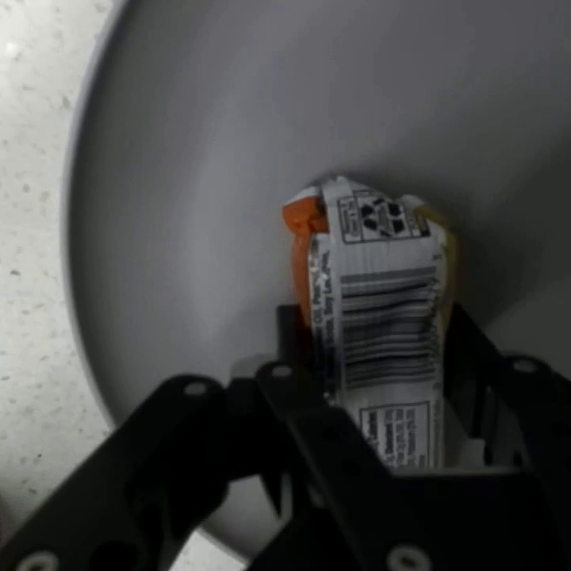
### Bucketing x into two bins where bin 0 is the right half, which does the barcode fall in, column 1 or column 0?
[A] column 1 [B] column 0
[B]

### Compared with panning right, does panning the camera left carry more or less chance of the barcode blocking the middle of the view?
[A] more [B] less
[B]

